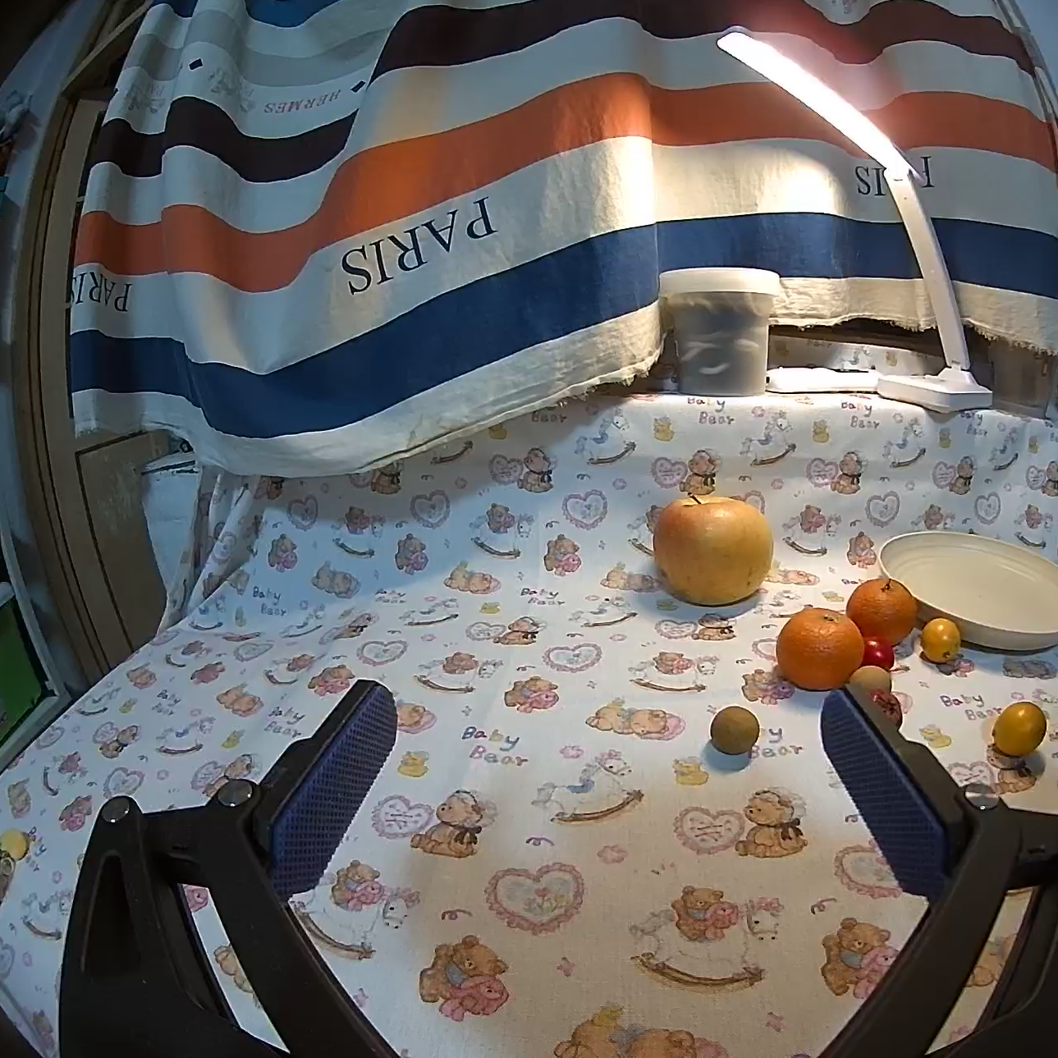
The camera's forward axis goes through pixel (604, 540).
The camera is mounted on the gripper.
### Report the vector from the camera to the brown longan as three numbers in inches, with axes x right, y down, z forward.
(2.3, 3.4, 8.5)

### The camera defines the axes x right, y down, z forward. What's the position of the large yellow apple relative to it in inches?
(2.8, 0.3, 13.0)

